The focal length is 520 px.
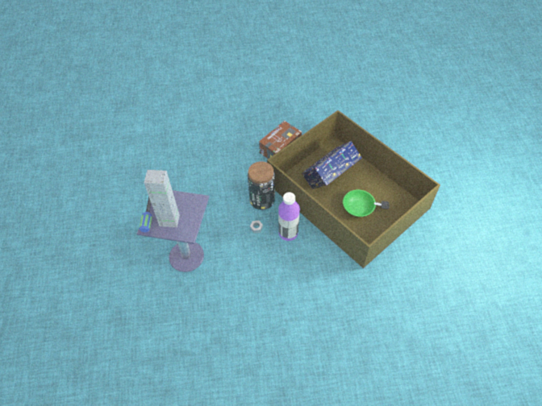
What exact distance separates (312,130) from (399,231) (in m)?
0.404

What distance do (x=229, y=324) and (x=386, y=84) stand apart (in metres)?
1.040

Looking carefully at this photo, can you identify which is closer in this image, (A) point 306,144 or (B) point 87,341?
(B) point 87,341

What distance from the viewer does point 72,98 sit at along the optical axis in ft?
6.099

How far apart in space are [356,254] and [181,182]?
591mm

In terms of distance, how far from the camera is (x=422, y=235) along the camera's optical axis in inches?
59.81

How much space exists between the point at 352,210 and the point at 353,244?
0.170 metres

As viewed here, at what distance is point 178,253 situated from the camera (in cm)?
148.8

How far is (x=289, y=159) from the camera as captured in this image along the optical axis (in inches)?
63.67

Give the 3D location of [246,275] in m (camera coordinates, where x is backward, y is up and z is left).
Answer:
(-1.455, -0.201, 0.068)

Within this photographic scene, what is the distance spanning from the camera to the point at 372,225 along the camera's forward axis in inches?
60.57

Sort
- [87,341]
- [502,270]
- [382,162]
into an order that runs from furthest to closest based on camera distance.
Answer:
[382,162] > [502,270] > [87,341]

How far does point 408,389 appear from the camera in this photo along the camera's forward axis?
1.273 meters

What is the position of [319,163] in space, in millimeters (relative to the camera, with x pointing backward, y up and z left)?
(-1556, 119, -146)

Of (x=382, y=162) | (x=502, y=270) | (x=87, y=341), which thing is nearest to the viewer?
(x=87, y=341)

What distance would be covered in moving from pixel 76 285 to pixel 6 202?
39.4 cm

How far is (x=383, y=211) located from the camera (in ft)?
5.135

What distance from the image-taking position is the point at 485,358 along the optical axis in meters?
1.314

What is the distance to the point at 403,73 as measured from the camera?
190.9cm

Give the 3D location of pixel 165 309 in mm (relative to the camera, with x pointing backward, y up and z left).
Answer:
(-1400, -286, 282)

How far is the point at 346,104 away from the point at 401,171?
38.0 centimetres

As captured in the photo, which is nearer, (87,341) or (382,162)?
(87,341)
